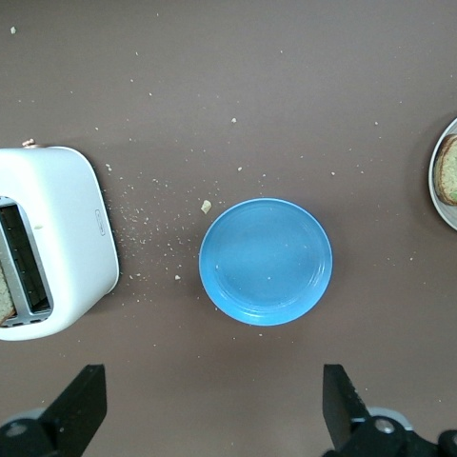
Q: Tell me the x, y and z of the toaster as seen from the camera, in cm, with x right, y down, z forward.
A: (-22.0, -4.0, 39.7)
